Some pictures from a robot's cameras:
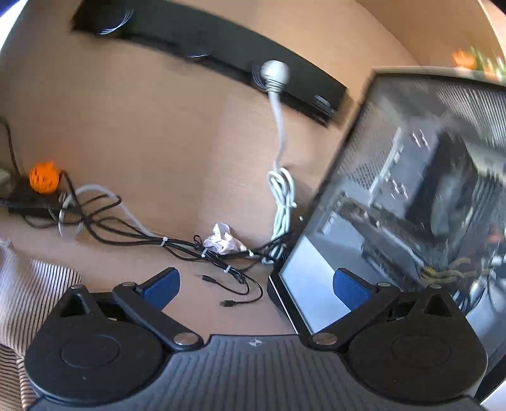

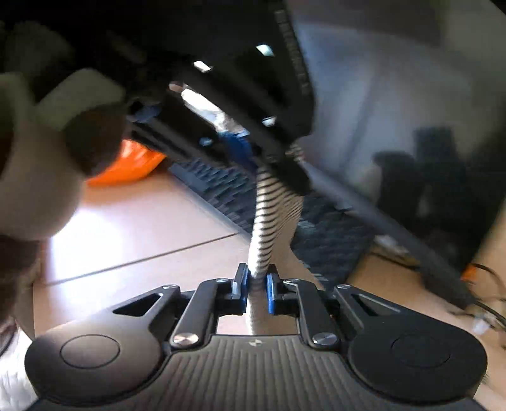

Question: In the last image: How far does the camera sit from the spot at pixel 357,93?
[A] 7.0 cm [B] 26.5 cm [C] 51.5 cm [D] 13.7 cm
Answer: [B]

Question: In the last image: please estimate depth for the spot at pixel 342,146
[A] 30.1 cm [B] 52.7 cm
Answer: [A]

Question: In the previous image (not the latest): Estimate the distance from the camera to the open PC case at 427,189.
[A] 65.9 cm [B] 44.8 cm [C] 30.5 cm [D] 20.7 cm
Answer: [D]

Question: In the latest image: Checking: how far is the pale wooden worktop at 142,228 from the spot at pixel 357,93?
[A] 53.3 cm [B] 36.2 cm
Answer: [B]

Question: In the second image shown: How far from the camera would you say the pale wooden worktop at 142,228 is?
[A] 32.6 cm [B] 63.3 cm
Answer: [A]

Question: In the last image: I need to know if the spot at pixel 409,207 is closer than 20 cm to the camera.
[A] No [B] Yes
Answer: [A]

